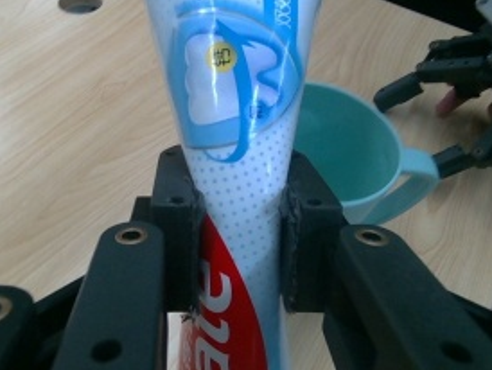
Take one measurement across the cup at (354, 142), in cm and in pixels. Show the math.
Physical size ≈ 9.3 cm
Edges: (311, 83), (404, 209)
Size in the image = √((404 − 311)² + (209 − 83)²) = 157 px
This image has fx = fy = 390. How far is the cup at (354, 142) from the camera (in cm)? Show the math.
Depth = focal length × physical size ÷ size in the image = 390 × 9.3 ÷ 157 = 23.1 cm
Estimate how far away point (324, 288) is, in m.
0.08
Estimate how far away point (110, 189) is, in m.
0.29
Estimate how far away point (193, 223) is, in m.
0.08
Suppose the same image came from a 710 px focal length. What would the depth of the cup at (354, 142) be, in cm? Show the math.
Depth = focal length × physical size ÷ size in the image = 710 × 9.3 ÷ 157 = 42.1 cm
